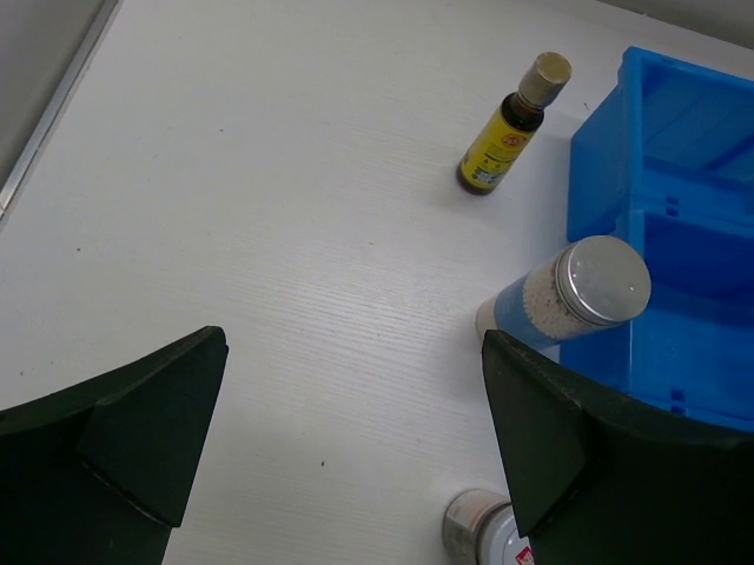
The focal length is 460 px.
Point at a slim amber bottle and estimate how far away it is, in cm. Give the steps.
Position in the image: (514, 123)
Opposite edges: (497, 111), (531, 135)
Apparent size = √((531 - 497)² + (135 - 111)²) = 42 px
Actual size ≈ 3.4 cm
Depth = focal length · actual size / apparent size = 460 · 3.4 / 42 = 37.2 cm
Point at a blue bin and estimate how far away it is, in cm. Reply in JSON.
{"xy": [663, 153], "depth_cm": 49.5}
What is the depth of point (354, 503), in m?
0.358
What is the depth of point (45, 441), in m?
0.069
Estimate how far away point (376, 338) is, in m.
0.399
